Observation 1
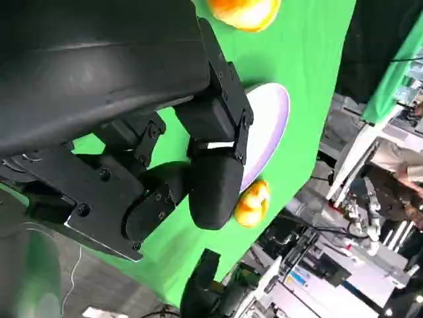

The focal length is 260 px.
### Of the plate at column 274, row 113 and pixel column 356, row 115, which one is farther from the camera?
pixel column 356, row 115

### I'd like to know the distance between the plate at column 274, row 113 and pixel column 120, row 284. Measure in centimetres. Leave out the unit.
188

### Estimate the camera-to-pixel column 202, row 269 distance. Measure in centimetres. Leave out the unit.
38

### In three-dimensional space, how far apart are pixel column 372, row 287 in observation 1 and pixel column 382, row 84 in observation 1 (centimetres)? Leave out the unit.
278

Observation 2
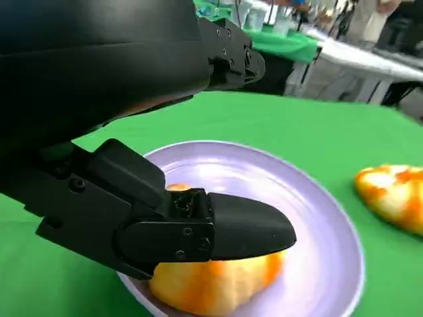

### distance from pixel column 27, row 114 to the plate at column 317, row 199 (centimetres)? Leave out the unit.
24

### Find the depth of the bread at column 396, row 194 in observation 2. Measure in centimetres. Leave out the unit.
26

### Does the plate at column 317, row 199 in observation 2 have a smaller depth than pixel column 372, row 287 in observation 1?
Yes

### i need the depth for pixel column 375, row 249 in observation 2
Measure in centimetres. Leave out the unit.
23

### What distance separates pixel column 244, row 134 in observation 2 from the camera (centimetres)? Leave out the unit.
39

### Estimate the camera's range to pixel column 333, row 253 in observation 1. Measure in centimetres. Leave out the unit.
291

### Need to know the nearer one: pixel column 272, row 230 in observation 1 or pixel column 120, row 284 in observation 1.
pixel column 120, row 284 in observation 1

